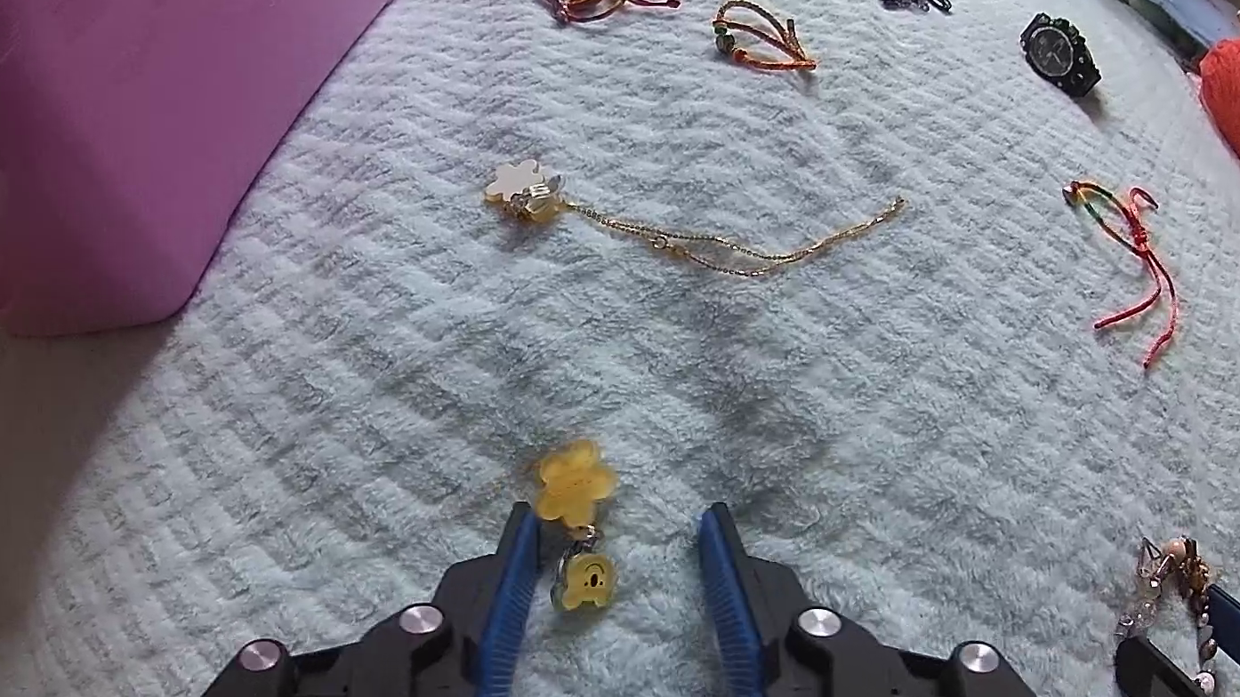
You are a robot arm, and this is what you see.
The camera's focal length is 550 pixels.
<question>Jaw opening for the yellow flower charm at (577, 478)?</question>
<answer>0.017 m.</answer>
